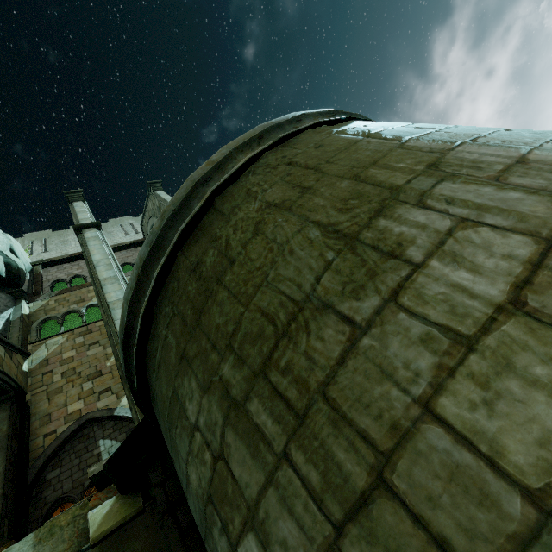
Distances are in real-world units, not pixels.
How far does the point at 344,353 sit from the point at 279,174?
5.49ft

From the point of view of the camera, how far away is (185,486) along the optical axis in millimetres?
2463

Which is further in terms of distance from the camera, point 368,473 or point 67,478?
point 67,478

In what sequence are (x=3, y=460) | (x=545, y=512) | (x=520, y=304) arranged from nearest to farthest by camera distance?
(x=545, y=512) < (x=520, y=304) < (x=3, y=460)

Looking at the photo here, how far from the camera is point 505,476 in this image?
0.90 metres

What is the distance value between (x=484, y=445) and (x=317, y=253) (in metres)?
1.13

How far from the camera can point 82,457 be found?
8.84 metres

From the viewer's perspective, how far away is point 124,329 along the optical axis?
2.96m

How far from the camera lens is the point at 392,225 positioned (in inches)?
61.5

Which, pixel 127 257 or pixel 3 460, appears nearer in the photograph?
pixel 3 460

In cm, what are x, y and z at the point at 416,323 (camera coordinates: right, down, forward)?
(62, 21, 122)

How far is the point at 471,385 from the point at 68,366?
14856mm

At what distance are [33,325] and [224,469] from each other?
1711 cm

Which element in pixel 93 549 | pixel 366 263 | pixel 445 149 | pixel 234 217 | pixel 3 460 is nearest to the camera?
pixel 366 263

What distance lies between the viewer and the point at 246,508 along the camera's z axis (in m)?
1.54

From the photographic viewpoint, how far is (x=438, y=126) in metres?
2.46

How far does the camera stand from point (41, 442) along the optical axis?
916 centimetres

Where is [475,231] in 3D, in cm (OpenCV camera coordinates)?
(96, -21, 132)

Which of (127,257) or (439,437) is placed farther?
(127,257)

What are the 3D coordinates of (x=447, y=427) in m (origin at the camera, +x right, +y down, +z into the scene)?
(0.64, 0.57, 1.03)

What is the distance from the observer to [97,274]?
7.73 metres

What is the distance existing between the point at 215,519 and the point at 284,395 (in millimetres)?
1108

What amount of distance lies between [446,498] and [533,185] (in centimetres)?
150
